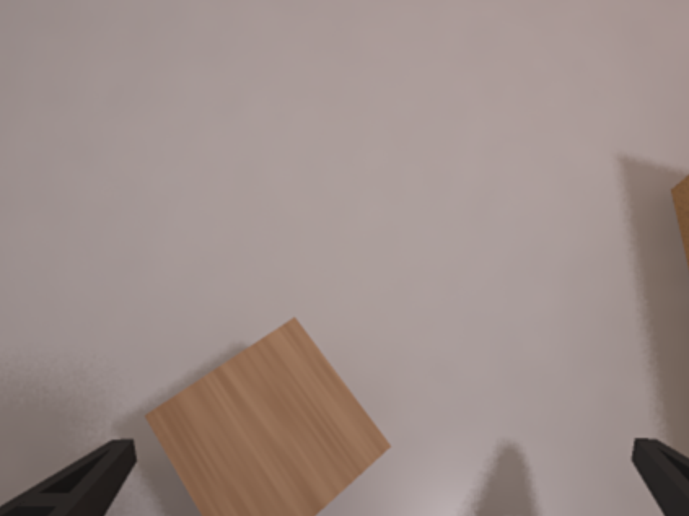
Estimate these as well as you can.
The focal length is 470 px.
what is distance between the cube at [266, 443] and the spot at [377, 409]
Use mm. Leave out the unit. 43
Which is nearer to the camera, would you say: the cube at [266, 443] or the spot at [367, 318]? cube at [266, 443]
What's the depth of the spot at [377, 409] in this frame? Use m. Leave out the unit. 0.124
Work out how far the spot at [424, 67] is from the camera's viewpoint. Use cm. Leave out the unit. 19.1
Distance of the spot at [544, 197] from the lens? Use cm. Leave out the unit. 16.5
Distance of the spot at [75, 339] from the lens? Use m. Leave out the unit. 0.124
